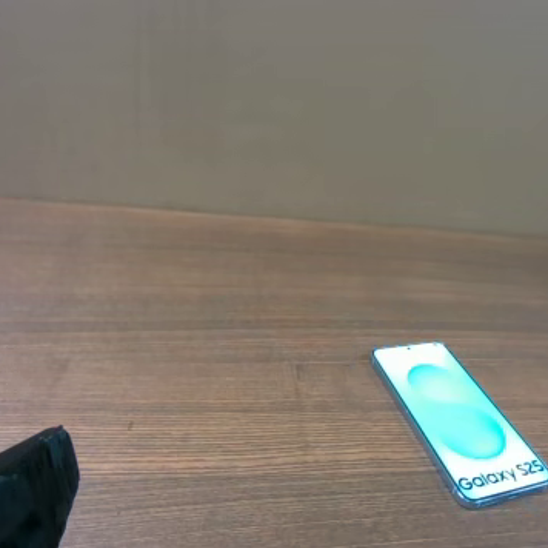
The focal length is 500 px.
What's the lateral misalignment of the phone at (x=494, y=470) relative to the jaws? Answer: Maybe 10.8 cm right.
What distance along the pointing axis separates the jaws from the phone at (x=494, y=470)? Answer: 16.0 cm or so.
